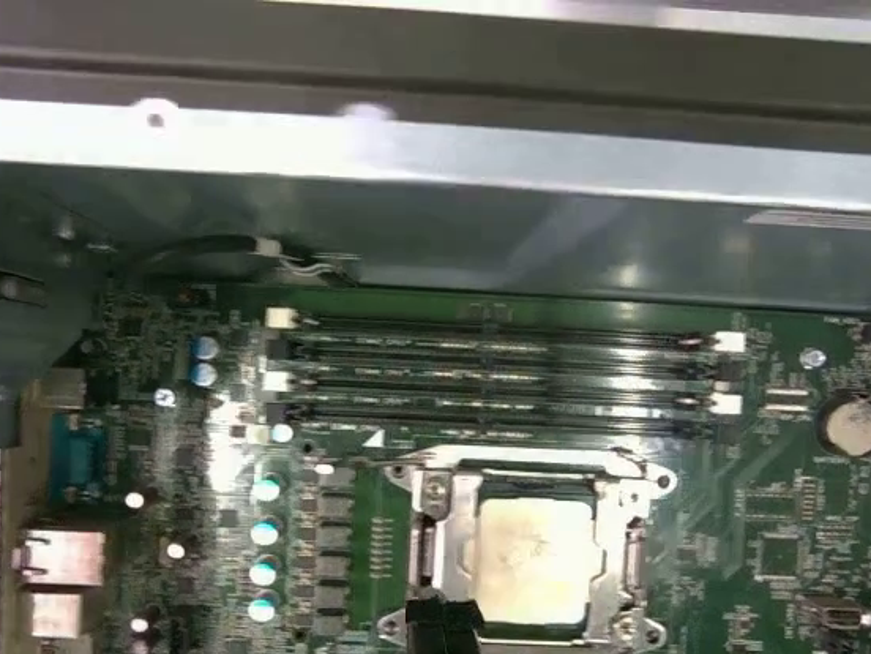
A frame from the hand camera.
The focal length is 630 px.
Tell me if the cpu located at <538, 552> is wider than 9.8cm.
No.

